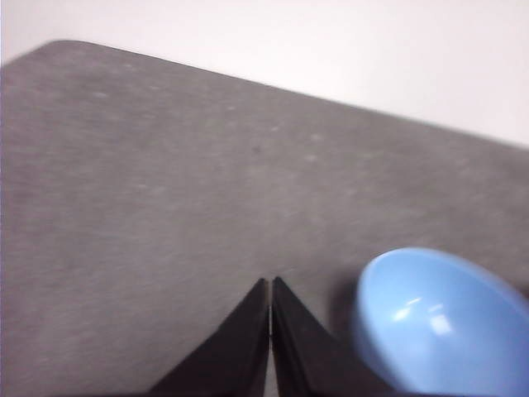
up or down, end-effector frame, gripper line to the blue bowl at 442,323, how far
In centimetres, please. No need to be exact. 12 cm down
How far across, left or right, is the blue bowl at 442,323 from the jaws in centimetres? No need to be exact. 13 cm right
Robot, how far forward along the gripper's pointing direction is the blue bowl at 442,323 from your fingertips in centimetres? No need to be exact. about 13 cm
